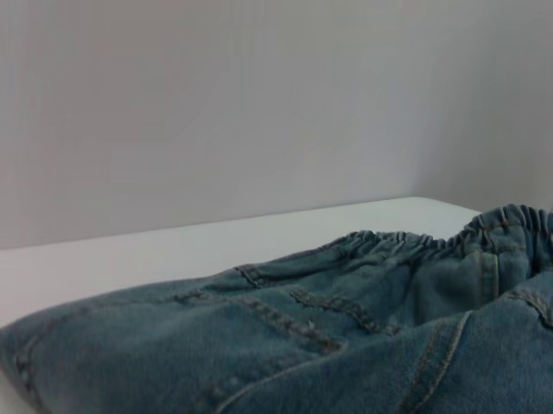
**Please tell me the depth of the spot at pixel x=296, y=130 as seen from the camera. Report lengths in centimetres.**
58.4 centimetres

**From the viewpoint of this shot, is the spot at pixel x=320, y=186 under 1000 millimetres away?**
yes

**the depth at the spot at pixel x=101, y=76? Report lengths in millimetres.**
416 millimetres

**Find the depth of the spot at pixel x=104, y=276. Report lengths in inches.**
14.8 inches

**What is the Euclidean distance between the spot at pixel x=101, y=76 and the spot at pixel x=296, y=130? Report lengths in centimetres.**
23.4 centimetres

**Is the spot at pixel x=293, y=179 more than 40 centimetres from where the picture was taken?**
yes

